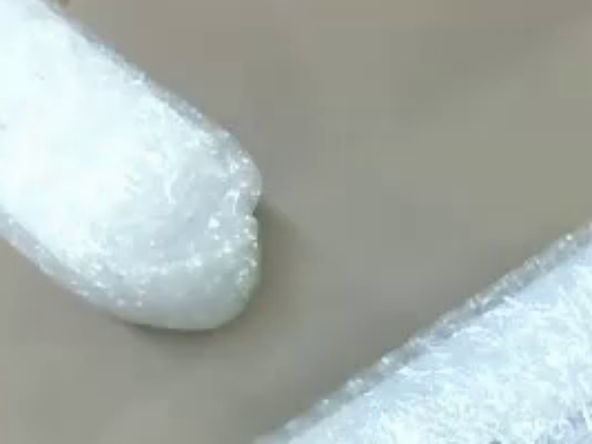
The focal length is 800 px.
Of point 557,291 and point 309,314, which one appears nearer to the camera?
point 557,291

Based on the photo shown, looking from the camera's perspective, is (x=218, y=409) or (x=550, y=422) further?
(x=218, y=409)

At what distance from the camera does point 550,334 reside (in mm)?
172

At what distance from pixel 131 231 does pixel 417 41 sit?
14.1cm

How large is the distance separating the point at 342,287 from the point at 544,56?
113mm

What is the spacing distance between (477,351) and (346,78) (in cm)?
13.5

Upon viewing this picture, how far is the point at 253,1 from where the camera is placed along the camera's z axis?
292 millimetres

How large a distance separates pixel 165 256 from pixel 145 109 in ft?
0.12

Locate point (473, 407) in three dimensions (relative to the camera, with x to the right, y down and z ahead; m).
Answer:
(0.038, 0.040, 0.168)

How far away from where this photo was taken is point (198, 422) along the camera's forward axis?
248 mm

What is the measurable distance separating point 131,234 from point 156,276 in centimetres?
1.2

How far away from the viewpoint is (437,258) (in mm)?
259

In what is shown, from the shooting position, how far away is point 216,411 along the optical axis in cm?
24.9

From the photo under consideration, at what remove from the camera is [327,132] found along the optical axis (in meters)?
0.28

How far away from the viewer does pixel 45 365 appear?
0.26 metres

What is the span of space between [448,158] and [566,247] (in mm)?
89

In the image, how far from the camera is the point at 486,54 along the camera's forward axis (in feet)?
0.92

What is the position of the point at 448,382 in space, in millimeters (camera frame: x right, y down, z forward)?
(33, 35, 171)

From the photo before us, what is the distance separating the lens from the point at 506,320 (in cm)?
17.6

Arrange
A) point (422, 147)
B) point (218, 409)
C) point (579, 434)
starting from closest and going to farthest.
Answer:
1. point (579, 434)
2. point (218, 409)
3. point (422, 147)

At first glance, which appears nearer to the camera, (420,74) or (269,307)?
(269,307)

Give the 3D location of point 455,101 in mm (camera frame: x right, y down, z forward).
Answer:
(55, -43, 276)

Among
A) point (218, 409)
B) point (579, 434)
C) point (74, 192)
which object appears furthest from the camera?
point (218, 409)
